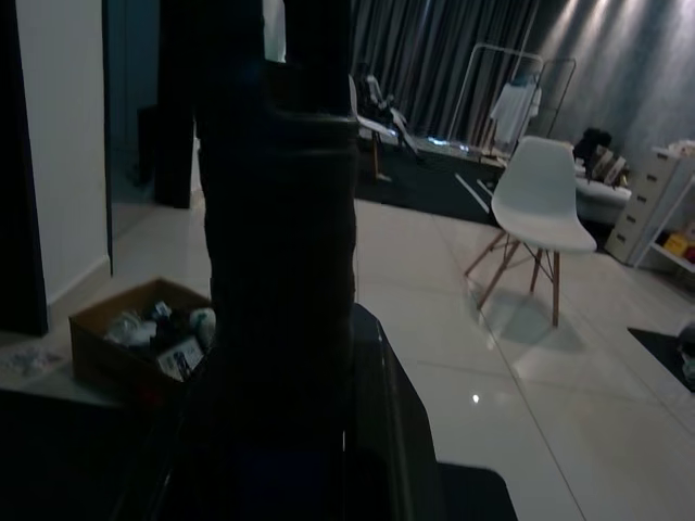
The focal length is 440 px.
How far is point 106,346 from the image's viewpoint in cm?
87.0

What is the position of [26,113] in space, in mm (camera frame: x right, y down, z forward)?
(-666, -294, 921)

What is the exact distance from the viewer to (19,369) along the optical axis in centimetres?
95.9

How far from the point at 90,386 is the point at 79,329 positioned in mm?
134

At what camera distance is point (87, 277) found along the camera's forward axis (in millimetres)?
1256

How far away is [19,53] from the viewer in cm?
87.3

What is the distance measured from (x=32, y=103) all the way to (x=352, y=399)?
3.734ft

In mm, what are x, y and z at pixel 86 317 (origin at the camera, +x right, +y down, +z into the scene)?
(-569, 141, 966)

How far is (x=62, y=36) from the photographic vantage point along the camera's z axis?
985 mm

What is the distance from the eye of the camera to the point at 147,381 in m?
0.83

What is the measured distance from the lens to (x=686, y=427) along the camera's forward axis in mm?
1216

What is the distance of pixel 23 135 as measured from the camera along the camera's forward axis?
91.6 cm

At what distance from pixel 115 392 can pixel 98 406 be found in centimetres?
4.5

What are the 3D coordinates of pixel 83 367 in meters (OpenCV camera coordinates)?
(-0.568, 0.248, 0.952)

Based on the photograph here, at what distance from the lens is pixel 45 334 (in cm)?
108.0
